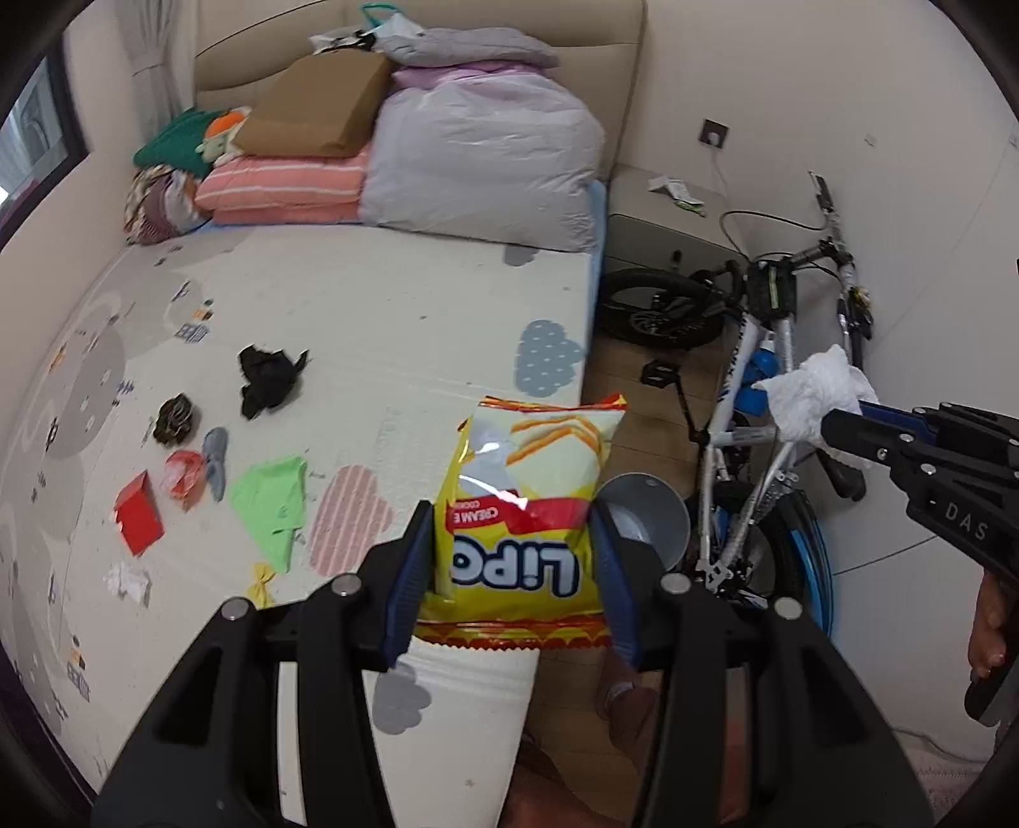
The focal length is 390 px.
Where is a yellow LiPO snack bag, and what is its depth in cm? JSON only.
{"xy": [529, 460], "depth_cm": 10.5}
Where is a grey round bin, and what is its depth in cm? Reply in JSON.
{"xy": [649, 509], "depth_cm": 86.0}
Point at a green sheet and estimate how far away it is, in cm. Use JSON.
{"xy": [270, 497], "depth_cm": 48.0}
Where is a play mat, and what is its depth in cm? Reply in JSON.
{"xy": [395, 318], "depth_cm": 66.2}
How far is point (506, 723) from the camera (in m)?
0.36
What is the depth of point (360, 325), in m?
0.65
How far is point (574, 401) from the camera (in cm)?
59.1
